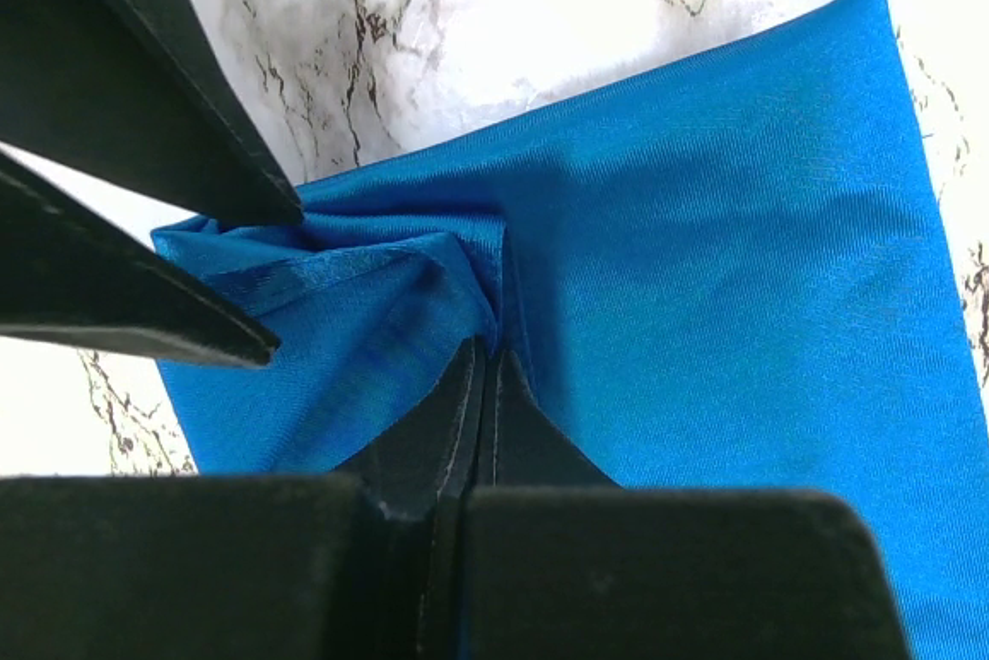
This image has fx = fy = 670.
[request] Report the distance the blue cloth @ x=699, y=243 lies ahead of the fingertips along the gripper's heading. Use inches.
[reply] 0.7 in
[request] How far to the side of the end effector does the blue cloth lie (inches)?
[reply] right 1.8 in
